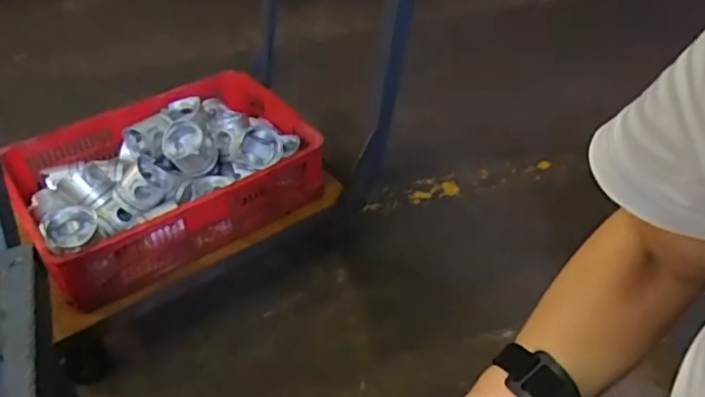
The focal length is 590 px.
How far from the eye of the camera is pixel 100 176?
1.259 meters

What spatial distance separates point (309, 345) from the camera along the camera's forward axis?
1.282 m

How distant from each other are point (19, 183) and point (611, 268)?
123.1 cm

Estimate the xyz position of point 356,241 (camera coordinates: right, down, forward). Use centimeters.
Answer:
(0.9, 10.3, 143.4)

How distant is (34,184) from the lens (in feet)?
4.361

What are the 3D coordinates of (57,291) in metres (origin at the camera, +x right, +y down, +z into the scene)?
(-0.541, 0.170, 1.091)

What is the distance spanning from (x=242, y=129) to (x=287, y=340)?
468 millimetres

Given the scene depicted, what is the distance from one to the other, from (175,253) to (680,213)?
42.10 inches

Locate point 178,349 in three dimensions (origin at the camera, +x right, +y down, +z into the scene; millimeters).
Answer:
(-366, 317, 1250)

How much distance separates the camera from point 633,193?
27.7cm

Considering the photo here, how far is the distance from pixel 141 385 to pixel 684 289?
104.0 centimetres

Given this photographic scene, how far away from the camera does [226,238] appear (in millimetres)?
1269

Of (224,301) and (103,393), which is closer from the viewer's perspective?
(103,393)

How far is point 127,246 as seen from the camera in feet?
3.759

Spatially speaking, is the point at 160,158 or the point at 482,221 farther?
the point at 482,221

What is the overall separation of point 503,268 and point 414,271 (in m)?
0.196

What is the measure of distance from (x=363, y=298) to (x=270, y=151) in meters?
0.376

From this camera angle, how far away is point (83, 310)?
1.133 m

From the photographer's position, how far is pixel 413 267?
4.350 ft

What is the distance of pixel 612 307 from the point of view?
1.296 ft

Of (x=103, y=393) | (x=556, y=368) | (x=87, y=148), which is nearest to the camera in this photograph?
(x=556, y=368)

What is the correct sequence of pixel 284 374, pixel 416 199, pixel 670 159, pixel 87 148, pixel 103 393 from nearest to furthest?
pixel 670 159 < pixel 103 393 < pixel 284 374 < pixel 87 148 < pixel 416 199

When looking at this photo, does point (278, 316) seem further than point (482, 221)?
No
